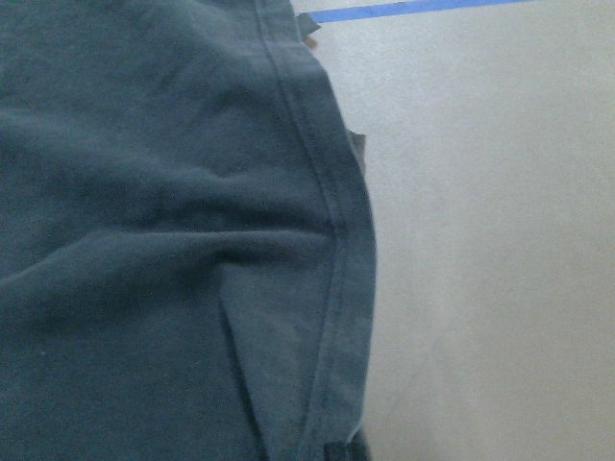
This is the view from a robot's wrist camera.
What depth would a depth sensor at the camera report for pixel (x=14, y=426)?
About 18.7 cm
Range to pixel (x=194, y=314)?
About 20.4 cm
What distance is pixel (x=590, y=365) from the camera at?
About 20.8 cm
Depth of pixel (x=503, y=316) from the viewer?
About 21.6 cm
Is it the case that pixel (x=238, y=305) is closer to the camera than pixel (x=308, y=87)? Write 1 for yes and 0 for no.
1
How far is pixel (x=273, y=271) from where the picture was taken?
About 20.7 cm
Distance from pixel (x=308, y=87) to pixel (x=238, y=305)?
About 11.8 cm
